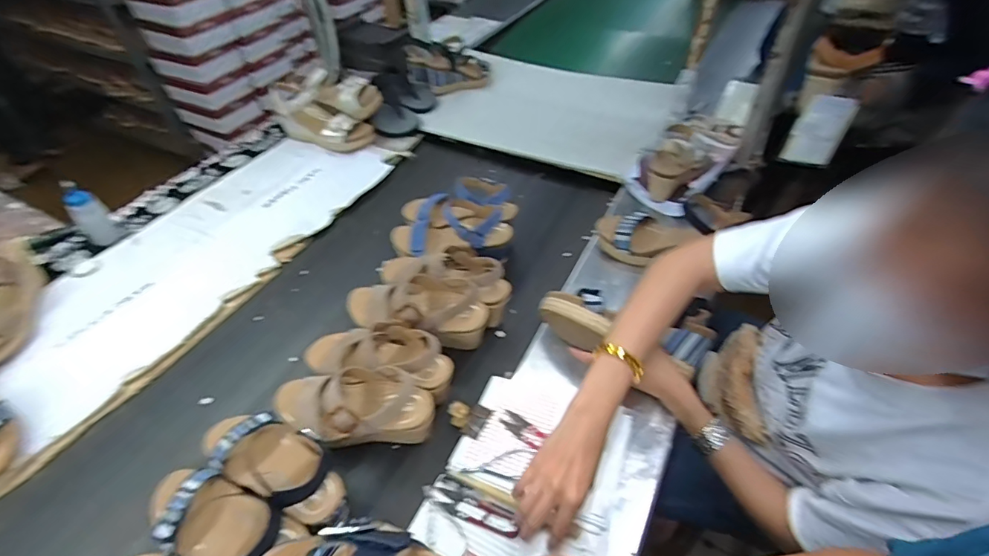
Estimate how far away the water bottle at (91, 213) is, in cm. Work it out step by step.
Edges: (59, 181), (117, 241)
Physical span: about 16.1 cm
Span in pixels = sqrt((117 - 59)^2 + (241 - 181)^2) = 83 px
Focal length: about 470 px
Depth = focal length * physical span / span in pixels = 470 * 16.1 / 83 = 91.2 cm
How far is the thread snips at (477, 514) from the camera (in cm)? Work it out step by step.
Edges: (424, 491), (517, 529)
Physical span: about 12.5 cm
Span in pixels = sqrt((517 - 424)^2 + (529 - 491)^2) = 100 px
Depth = focal length * physical span / span in pixels = 470 * 12.5 / 100 = 58.8 cm
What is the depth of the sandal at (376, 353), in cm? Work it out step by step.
Edges: (311, 343), (452, 380)
Physical span: about 21.8 cm
Span in pixels = sqrt((452 - 311)^2 + (380 - 343)^2) = 146 px
Depth = focal length * physical span / span in pixels = 470 * 21.8 / 146 = 70.2 cm
